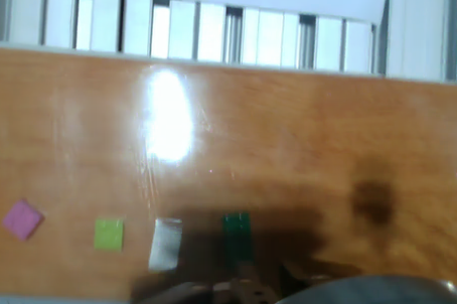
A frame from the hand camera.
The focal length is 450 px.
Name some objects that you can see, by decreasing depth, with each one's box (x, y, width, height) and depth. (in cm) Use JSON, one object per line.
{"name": "white block", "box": [343, 21, 29, 52], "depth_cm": 28.1}
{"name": "white block", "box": [314, 17, 28, 54], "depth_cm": 28.0}
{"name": "white block", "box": [281, 13, 18, 55], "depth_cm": 27.9}
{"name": "white block", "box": [151, 5, 19, 53], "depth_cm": 27.9}
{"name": "white block", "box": [257, 11, 27, 55], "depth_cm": 27.9}
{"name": "white block", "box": [242, 8, 18, 56], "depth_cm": 27.9}
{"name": "white block", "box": [197, 3, 28, 59], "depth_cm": 27.8}
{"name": "white block", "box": [169, 0, 27, 59], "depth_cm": 27.8}
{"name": "lime green block", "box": [94, 219, 29, 33], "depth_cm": 26.0}
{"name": "purple block", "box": [3, 199, 39, 42], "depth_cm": 25.6}

